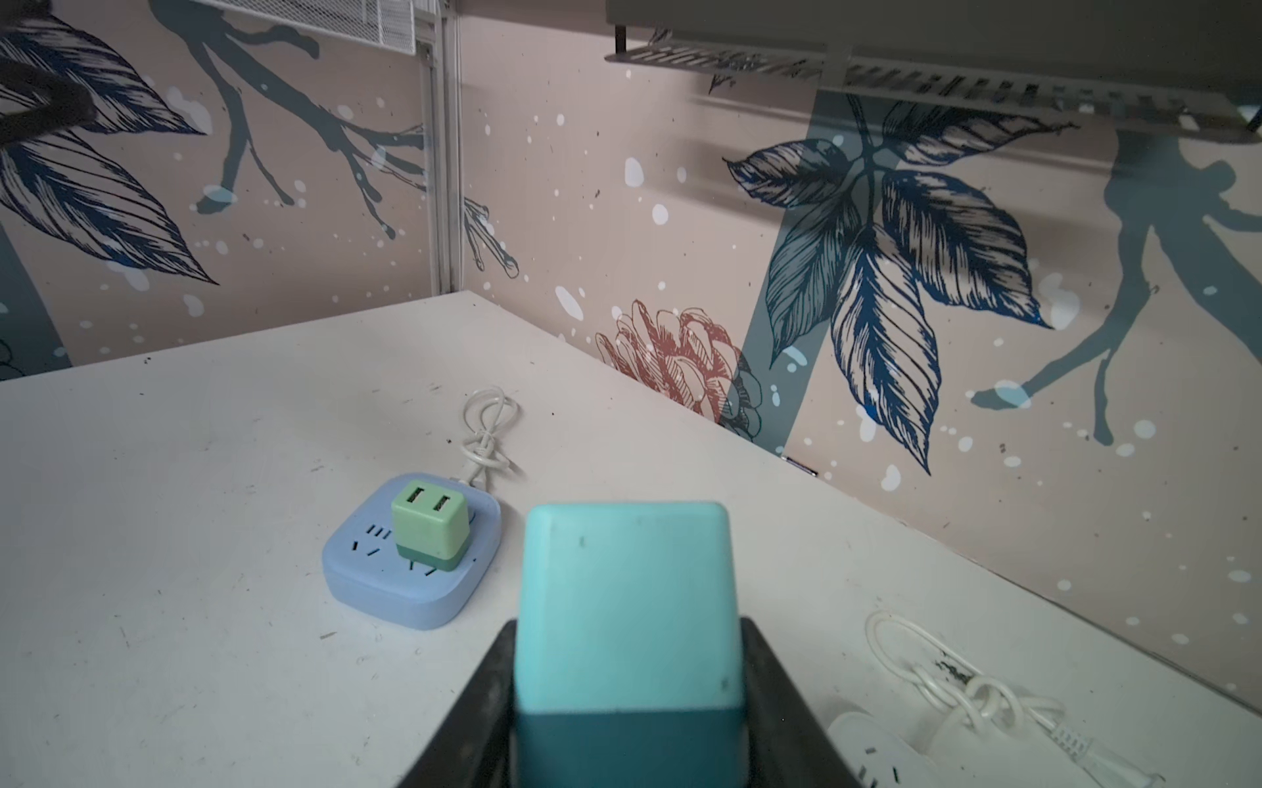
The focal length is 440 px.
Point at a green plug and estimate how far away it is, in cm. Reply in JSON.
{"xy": [427, 510], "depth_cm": 27.1}
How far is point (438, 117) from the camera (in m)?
0.684
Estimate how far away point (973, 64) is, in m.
0.247
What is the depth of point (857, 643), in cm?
33.5
